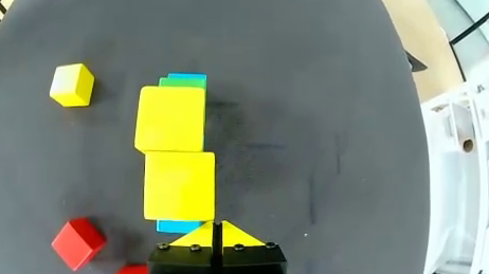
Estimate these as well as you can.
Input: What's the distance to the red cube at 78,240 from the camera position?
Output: approx. 12.7 cm
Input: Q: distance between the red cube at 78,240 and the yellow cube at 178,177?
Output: approx. 11.1 cm
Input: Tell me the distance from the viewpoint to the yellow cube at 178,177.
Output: approx. 9.2 cm
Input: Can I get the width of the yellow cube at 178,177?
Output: approx. 3.0 cm
